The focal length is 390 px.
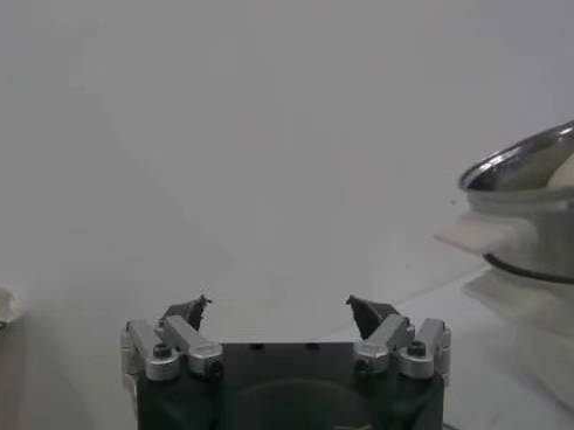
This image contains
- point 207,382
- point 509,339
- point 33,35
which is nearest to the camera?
point 207,382

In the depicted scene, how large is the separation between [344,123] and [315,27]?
0.507ft

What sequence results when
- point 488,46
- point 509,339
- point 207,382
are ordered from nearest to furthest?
point 207,382, point 509,339, point 488,46

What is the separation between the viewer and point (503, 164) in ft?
1.441

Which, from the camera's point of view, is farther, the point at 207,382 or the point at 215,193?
the point at 215,193

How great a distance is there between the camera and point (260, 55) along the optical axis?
59.9 centimetres

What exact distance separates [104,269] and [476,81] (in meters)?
0.688

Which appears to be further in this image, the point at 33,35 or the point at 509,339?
the point at 33,35

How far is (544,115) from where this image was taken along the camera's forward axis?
2.182 feet

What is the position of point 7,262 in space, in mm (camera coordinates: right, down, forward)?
(-471, 80, 608)

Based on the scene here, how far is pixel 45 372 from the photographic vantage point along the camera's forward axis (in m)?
0.658

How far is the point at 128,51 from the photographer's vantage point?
57.3 cm

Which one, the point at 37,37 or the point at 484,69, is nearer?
the point at 37,37

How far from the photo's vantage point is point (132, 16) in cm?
56.6

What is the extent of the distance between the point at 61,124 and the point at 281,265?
1.388ft

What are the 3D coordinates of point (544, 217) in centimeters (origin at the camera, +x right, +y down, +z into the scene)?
(18.8, 0.2, 29.4)

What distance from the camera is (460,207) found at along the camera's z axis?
0.678 m

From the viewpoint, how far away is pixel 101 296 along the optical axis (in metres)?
0.638

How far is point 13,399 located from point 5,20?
646 millimetres

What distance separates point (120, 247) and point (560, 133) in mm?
625

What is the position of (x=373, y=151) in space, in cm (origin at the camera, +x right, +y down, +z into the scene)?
(14.1, -10.4, 64.4)

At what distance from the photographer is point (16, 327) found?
25.02 inches

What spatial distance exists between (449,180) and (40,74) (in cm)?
68.0
